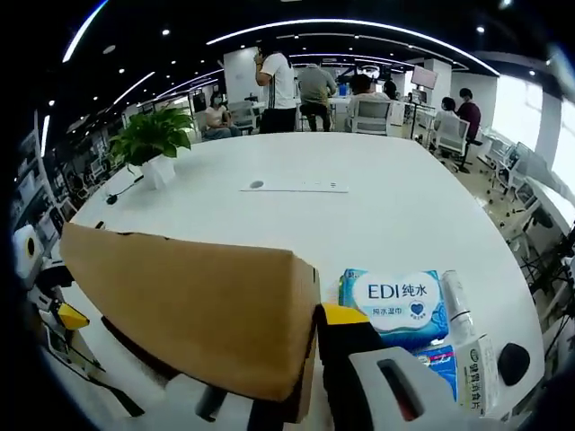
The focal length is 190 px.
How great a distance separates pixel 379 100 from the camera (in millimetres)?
1612

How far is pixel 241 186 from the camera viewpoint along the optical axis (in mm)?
511

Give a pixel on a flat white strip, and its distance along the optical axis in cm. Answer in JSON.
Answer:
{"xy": [294, 186], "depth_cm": 49.0}

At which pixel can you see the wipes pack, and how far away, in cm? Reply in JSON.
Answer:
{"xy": [395, 301], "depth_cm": 17.0}

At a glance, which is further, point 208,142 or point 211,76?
point 211,76

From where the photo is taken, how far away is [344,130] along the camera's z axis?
2525 mm

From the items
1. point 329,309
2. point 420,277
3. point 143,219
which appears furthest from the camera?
point 143,219

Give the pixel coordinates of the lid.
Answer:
(198, 301)

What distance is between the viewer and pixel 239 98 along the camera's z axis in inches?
169.95

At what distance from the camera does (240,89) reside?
163.86 inches

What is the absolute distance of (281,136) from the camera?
88.2 centimetres

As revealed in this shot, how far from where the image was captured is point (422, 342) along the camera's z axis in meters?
0.142

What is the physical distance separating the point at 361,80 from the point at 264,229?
2123 mm

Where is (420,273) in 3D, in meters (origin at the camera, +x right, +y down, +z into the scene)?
(0.145, 0.066, 0.190)

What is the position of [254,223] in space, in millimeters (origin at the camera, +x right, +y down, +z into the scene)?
(-95, 9, 386)

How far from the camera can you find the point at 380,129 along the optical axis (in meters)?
1.918

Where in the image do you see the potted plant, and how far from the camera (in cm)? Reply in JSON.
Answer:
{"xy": [153, 144], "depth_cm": 44.7}

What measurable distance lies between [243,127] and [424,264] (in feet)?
10.913

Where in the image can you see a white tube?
(456, 305)

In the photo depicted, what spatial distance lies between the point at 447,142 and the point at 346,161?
248.2 centimetres

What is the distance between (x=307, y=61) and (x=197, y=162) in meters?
5.504

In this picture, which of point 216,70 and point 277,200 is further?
point 216,70
